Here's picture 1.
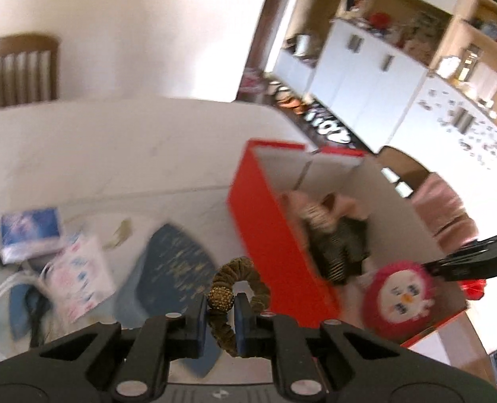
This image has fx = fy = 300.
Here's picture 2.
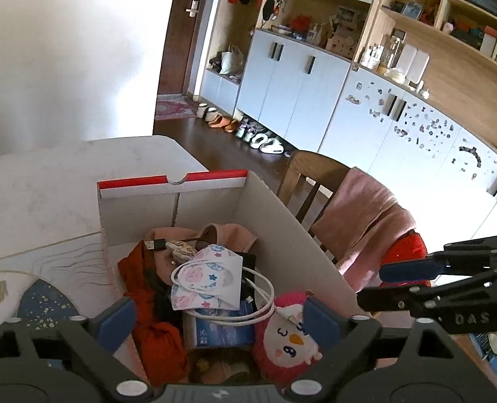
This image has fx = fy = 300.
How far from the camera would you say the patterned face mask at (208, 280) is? roughly 293 millimeters
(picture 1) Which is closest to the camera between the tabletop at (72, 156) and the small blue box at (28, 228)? the small blue box
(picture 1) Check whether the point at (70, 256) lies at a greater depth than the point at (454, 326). no
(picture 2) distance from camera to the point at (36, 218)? roughly 374 millimeters
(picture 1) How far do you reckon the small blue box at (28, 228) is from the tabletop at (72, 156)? roughly 178 millimeters
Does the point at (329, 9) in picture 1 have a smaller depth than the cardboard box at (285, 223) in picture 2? no
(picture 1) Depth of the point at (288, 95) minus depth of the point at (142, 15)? roughly 1713 millimeters
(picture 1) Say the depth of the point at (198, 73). roughly 1300 millimeters
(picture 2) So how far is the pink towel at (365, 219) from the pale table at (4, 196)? roughly 755 millimeters
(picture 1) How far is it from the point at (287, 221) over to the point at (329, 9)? roughly 3006 millimeters
